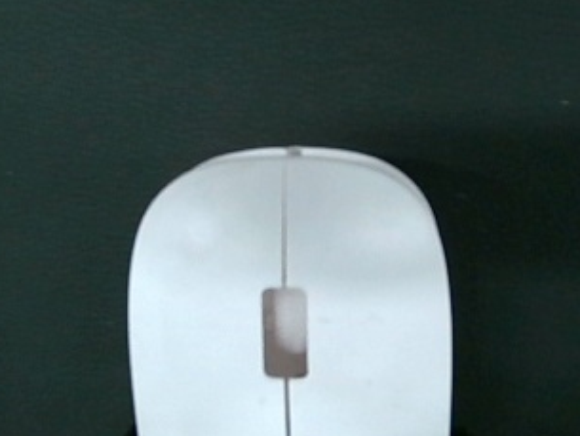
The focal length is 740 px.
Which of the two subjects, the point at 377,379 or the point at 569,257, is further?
the point at 569,257

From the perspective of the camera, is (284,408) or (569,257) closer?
(284,408)

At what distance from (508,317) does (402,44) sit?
6.3 centimetres

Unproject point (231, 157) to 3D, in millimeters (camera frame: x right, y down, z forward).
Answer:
(-10, -11, 132)

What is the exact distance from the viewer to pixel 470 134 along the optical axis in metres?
0.155

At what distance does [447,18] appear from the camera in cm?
15.3

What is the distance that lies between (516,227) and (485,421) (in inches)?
1.75

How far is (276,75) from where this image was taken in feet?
0.528

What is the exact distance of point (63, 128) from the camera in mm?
170

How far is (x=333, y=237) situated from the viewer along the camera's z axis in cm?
12.6

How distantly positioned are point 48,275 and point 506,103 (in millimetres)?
111

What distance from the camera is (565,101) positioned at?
15.2cm

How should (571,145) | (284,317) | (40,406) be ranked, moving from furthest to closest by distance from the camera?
(40,406), (571,145), (284,317)

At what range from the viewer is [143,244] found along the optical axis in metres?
0.131

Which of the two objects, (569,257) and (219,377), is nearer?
(219,377)

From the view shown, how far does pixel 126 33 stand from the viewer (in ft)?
0.542

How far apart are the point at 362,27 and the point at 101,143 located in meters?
0.064

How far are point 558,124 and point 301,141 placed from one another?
0.181 ft

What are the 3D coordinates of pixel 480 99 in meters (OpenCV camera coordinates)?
(0.041, -0.025, 0.154)

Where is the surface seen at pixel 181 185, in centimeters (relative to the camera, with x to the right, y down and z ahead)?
(-1.8, -0.6, 12.9)

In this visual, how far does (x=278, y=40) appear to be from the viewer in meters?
0.160

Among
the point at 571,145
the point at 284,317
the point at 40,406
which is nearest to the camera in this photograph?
the point at 284,317

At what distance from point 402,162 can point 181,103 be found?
1.98 inches
